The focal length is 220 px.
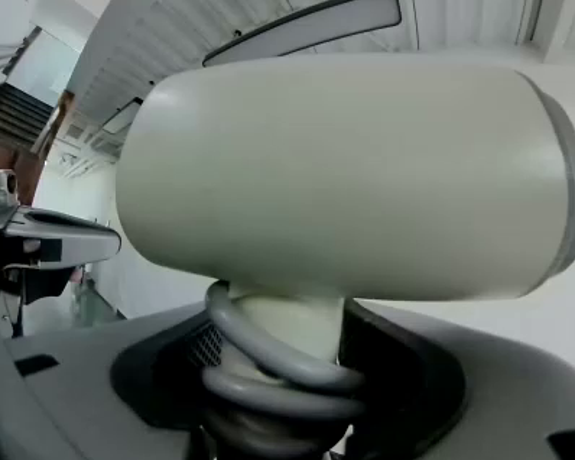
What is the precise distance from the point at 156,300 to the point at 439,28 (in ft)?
9.139

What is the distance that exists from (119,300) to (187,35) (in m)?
2.578

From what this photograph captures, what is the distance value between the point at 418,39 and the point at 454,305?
1418 millimetres

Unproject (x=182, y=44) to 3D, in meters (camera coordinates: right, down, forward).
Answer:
(-0.760, -1.288, 1.130)

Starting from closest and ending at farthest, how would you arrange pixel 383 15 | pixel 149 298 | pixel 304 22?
pixel 383 15 → pixel 304 22 → pixel 149 298

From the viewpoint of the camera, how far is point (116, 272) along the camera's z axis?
2.167 meters

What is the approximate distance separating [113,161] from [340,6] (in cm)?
383.1

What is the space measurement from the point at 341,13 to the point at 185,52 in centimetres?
123.2

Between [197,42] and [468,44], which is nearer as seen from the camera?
[468,44]

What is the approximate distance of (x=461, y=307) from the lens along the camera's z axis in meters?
0.688

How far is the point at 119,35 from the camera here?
96.2 cm

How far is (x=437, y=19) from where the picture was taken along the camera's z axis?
28.16 inches

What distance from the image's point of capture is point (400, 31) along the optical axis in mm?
864

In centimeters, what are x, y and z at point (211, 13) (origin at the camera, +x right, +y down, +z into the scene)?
(-47.6, -129.1, 90.8)

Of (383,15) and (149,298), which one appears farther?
(149,298)

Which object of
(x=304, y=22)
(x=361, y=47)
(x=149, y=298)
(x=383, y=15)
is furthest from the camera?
(x=149, y=298)

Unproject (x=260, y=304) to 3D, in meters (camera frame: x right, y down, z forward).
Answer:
(-0.009, 0.026, 0.075)

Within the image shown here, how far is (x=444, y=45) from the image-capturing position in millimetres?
854

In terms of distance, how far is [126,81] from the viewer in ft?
4.745

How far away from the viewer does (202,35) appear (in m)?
1.068

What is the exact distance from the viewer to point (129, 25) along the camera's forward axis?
2.967 ft

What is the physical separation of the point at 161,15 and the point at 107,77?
958mm
